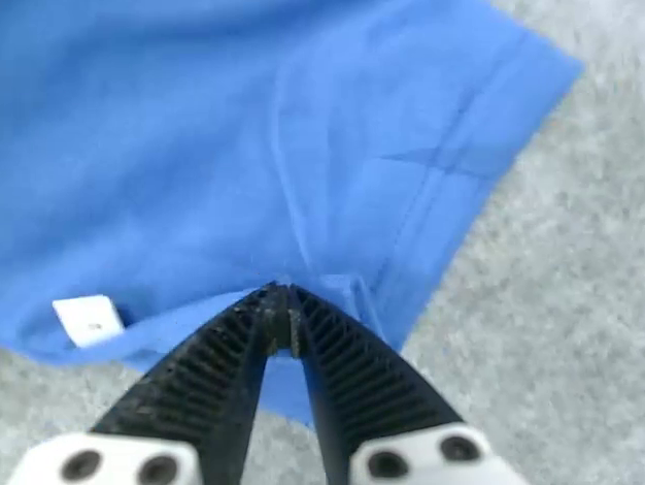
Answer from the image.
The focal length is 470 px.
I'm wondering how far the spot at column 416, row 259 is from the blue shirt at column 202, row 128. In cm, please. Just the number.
8.5
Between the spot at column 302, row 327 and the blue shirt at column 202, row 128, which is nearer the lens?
spot at column 302, row 327
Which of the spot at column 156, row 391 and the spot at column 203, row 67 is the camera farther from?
spot at column 203, row 67
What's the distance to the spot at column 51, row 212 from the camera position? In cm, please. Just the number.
15.3
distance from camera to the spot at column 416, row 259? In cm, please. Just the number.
16.6
